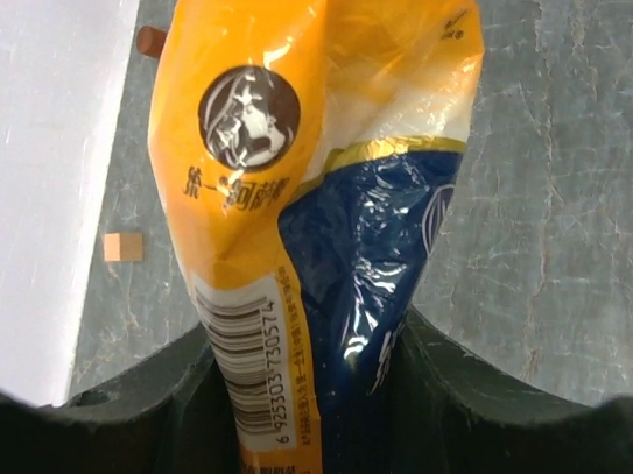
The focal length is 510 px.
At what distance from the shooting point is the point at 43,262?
2.007 ft

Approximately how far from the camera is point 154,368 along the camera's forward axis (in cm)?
8.9

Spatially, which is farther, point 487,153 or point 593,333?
point 487,153

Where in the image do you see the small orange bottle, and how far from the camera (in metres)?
[310,129], 0.069 metres

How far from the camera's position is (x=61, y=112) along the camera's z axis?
1.881 feet

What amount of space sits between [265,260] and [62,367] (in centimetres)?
69.5

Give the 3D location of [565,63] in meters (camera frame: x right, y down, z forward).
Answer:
(0.149, -0.104, 0.297)

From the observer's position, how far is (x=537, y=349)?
306mm

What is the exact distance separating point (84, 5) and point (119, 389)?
0.598 m

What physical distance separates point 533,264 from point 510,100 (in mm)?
105

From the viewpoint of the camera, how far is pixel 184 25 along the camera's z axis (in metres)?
0.071

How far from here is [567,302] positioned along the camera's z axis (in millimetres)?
296

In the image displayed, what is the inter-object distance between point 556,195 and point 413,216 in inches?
9.66

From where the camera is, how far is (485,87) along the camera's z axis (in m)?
0.326

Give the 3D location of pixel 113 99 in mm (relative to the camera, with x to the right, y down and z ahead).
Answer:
(-240, -163, 597)

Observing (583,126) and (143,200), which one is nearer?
(583,126)

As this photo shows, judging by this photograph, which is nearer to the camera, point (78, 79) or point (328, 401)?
point (328, 401)

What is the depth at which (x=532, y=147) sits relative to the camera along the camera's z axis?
0.308 meters
